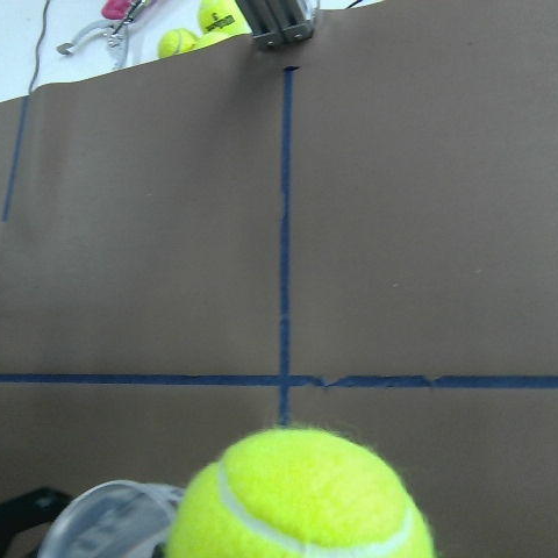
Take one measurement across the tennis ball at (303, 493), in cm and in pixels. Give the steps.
Physical span ≈ 5.6 cm
Opposite edges: (185, 493), (407, 493)
Apparent span = 407 - 185 = 222 px
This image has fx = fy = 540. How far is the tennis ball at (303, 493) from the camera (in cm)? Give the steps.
Depth = focal length · physical span / apparent span = 540 · 5.6 / 222 = 13.6 cm
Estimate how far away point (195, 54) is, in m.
0.660
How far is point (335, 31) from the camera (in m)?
0.586
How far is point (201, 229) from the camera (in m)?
0.587
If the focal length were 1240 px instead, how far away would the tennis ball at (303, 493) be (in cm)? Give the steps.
Depth = focal length · physical span / apparent span = 1240 · 5.6 / 222 = 31.3 cm
